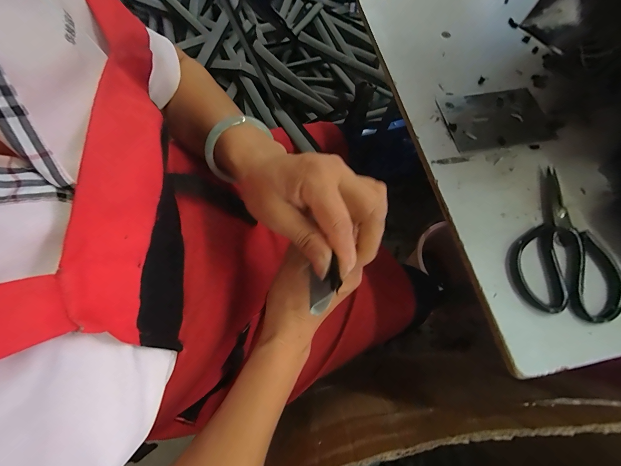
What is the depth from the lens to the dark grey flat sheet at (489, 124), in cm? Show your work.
Edges: (448, 133), (553, 121)
Real size across the view ≈ 14.6 cm
Size in pixels = sqrt((553 - 448)^2 + (133 - 121)^2) = 106 px
Focal length ≈ 270 px
Distance from the camera = focal length * real size / size in pixels = 270 * 14.6 / 106 = 37.2 cm
